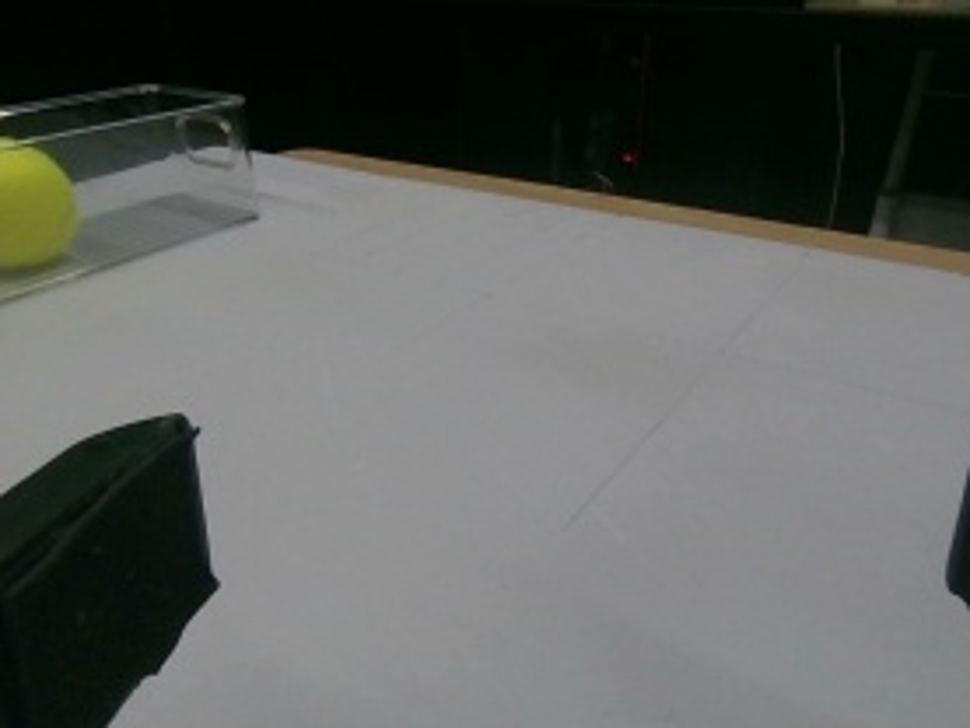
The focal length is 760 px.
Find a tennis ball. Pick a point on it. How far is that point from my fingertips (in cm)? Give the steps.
Where the fingertips would meet: at (573, 463), depth ≈ 11.2 cm
Tennis ball: at (1, 201), depth ≈ 35.7 cm
Forward = object depth - fingertip depth = 35.7 - 11.2 = 24.5 cm
Right of the fingertips ≈ -25.0 cm
Down from the fingertips ≈ -11.0 cm
Total distance = √(forward² + right² + down²) = √(24.5² + (-25.0)² + (-11.0)²) = 36.7 cm
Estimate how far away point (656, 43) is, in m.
1.815
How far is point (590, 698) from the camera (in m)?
0.176
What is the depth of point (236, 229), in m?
0.469
